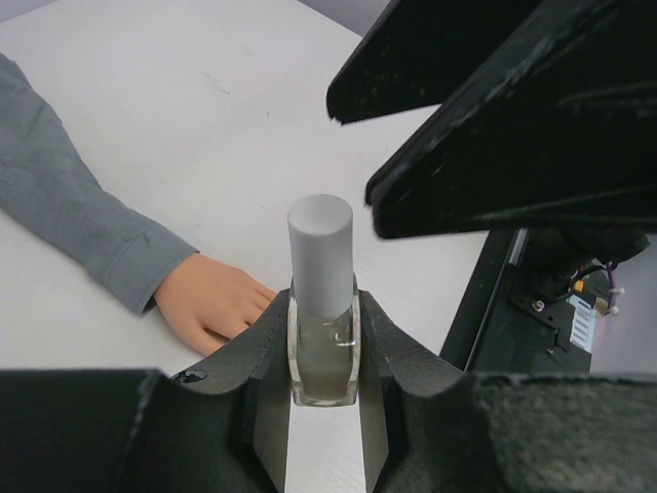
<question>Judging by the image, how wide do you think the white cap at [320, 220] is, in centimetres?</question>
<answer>1.4</answer>
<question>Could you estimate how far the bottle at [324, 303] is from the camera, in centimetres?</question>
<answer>10.2</answer>
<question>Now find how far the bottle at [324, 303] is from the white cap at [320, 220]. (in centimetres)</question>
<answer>2.4</answer>
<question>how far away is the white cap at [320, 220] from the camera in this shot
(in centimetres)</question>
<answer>8.9</answer>
